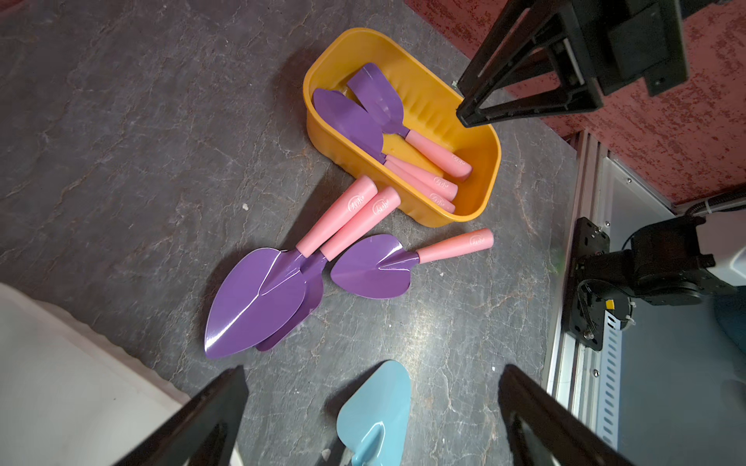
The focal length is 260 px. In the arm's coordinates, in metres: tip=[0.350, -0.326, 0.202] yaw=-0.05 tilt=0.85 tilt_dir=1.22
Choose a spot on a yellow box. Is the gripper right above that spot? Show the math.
Yellow box: at (319, 137)
Going straight down, the gripper lands at: (309, 346)
Gap right in the image: about -0.009 m (measured parallel to the ground, though from here the point appears right of the landing spot)
Gap up in the image: about 0.205 m
Image right, in the arm's axes = (cos(yaw), sin(yaw)) = (cos(-0.05), sin(-0.05)) = (0.999, -0.050)
Image up, in the arm's axes = (-sin(yaw), cos(yaw)) = (0.050, 0.999)
Move = gap right * image right + gap up * image up = -0.009 * (0.999, -0.050) + 0.205 * (0.050, 0.999) = (0.001, 0.205) m
New position = tip + move = (0.350, -0.326) + (0.001, 0.205) = (0.351, -0.121) m
Distance to move = sqrt(0.001^2 + 0.205^2) = 0.205 m
Lined up (within 0.02 m)? 0.205 >= 0.02, so no
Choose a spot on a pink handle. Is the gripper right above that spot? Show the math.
Pink handle: at (335, 214)
Going straight down, the gripper lands at: (309, 346)
Gap right in the image: about 0.012 m
Gap up in the image: about 0.121 m
Image right, in the arm's axes = (cos(yaw), sin(yaw)) = (cos(-0.05), sin(-0.05)) = (0.999, -0.050)
Image up, in the arm's axes = (-sin(yaw), cos(yaw)) = (0.050, 0.999)
Move = gap right * image right + gap up * image up = 0.012 * (0.999, -0.050) + 0.121 * (0.050, 0.999) = (0.018, 0.120) m
New position = tip + move = (0.350, -0.326) + (0.018, 0.120) = (0.368, -0.206) m
Distance to move = sqrt(0.018^2 + 0.120^2) = 0.121 m
Lined up (within 0.02 m)? 0.121 >= 0.02, so no
